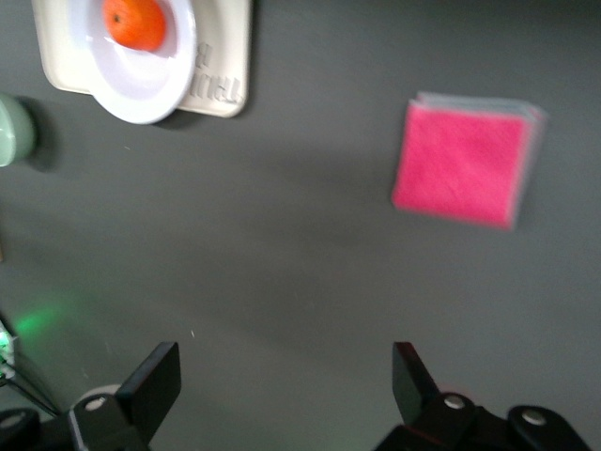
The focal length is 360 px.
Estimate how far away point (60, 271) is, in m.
0.753
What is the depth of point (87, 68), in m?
0.529
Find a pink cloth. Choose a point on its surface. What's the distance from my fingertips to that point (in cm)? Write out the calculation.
Where the fingertips would meet: at (279, 359), depth ≈ 16.4 cm
Pink cloth: at (462, 160), depth ≈ 36.3 cm
Forward = object depth − fingertip depth = 36.3 − 16.4 = 19.9 cm
Right of the fingertips ≈ 17.0 cm
Down from the fingertips ≈ -12.7 cm
Straight-line distance = √(forward² + right² + down²) = √(19.9² + 17.0² + (-12.7)²) = 29.1 cm
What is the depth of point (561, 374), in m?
0.406
